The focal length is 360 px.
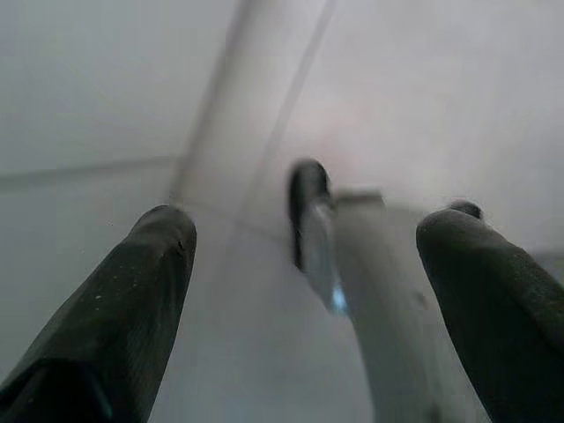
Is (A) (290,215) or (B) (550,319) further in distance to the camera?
(A) (290,215)

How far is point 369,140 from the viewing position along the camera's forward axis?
59.6 centimetres

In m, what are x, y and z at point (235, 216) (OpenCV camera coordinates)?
(-0.085, 0.010, 0.621)

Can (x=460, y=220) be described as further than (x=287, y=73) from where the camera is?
No

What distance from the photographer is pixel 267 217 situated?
622 mm

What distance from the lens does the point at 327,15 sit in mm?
558

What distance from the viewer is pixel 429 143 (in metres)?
0.60

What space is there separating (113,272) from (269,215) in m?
0.56

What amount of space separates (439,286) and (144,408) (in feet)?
0.24

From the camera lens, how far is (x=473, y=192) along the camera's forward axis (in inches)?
24.08

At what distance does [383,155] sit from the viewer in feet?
1.97

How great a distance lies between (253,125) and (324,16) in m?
0.20

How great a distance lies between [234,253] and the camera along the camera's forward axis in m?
0.64

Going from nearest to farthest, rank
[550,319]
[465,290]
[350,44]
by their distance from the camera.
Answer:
[550,319] → [465,290] → [350,44]

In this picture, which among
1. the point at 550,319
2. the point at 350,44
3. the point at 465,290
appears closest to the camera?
the point at 550,319

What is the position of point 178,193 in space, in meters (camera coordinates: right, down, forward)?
(-0.182, -0.029, 0.611)

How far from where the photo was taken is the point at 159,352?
0.232 feet

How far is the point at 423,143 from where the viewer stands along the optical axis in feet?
1.96

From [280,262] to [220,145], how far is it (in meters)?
0.23

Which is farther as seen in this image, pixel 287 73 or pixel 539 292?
pixel 287 73

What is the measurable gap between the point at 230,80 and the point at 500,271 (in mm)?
562

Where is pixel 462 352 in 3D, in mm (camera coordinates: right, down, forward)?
(42, 34, 85)

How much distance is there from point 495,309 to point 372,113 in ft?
1.83
